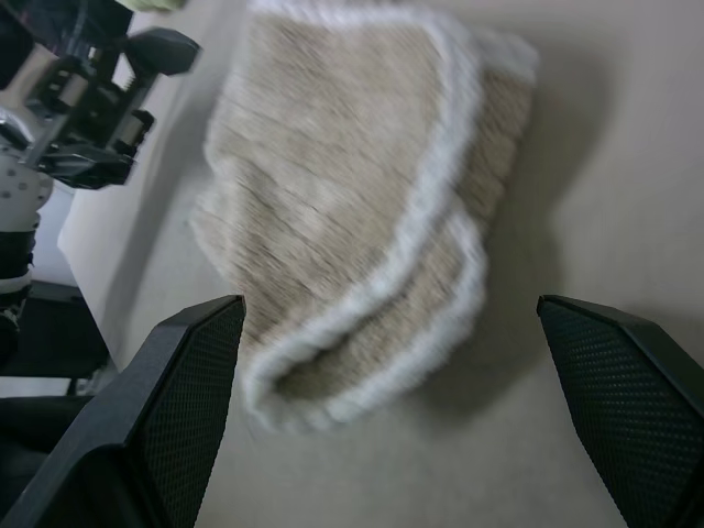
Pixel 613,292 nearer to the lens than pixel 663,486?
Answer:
No.
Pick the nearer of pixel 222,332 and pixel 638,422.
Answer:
Pixel 638,422.
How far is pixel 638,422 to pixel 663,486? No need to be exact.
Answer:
About 0.01 m.
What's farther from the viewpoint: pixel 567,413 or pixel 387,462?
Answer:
Pixel 387,462.
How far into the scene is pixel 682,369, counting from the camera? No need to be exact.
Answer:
About 0.06 m.
